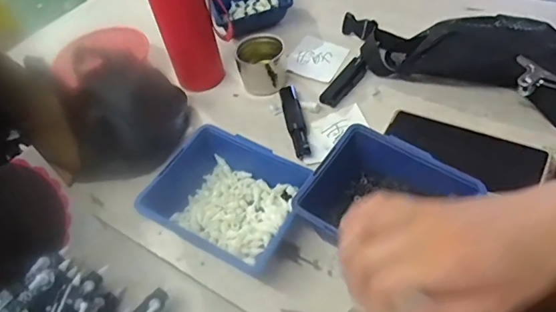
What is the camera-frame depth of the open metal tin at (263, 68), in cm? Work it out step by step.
Opposite edges: (261, 33), (261, 96)
Real span across the view ≈ 8.5 cm
Span in the image = 96 − 33 = 63 px
Focal length ≈ 440 px
Depth = focal length × real span / span in the image = 440 × 8.5 / 63 = 59.4 cm
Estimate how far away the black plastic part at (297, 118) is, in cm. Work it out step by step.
Opposite edges: (285, 86), (304, 158)
Real span across the view ≈ 9.1 cm
Span in the image = √((304 − 285)² + (158 − 86)²) = 74 px
Depth = focal length × real span / span in the image = 440 × 9.1 / 74 = 54.1 cm
